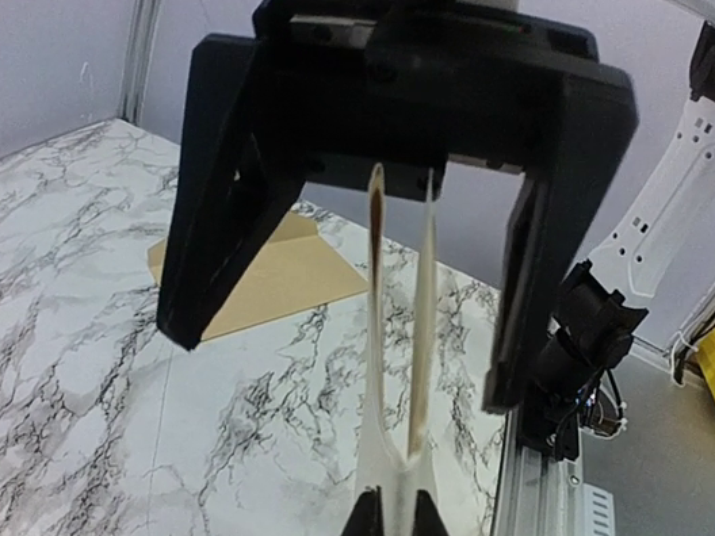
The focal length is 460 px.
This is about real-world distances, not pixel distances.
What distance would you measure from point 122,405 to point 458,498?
0.267 m

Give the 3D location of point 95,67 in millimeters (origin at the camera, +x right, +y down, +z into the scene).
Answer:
(-431, -324, 616)

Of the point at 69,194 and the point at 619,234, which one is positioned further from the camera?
the point at 69,194

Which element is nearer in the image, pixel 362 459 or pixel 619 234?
pixel 362 459

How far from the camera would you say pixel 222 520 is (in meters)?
0.259

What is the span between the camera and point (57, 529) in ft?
0.693

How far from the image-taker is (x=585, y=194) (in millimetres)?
91

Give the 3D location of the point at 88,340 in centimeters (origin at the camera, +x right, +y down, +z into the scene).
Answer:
(-22.5, 5.9, 33.6)

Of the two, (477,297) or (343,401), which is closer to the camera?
(343,401)

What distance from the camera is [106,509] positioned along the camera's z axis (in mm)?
236

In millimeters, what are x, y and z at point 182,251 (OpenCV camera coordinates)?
(-41, -4, 103)

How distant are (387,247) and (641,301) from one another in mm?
330

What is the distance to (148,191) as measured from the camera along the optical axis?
1.762 feet

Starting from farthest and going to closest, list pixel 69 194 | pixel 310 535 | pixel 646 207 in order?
pixel 69 194
pixel 646 207
pixel 310 535

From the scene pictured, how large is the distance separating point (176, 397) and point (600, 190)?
32.5 cm

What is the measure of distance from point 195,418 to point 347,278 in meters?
0.250

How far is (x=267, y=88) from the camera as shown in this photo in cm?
12.2

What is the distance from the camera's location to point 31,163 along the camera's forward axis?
0.504 meters

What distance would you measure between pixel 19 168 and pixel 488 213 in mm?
642

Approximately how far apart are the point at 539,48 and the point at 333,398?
0.326 m

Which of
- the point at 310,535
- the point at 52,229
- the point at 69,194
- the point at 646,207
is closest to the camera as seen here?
the point at 310,535

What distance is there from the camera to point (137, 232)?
0.466 metres

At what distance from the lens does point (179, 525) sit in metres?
0.246
